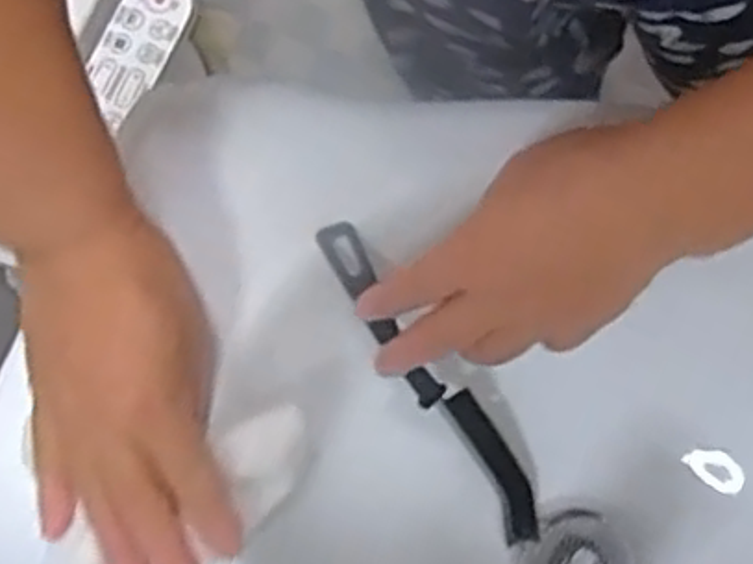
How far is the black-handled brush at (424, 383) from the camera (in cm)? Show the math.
Edges: (332, 223), (537, 538)
Physical span parallel to the image plane ≈ 19.3 cm
Span in pixels = sqrt((537 - 332)^2 + (538 - 223)^2) = 376 px
Focal length ≈ 1060 px
Depth = focal length * physical span / span in pixels = 1060 * 19.3 / 376 = 54.4 cm
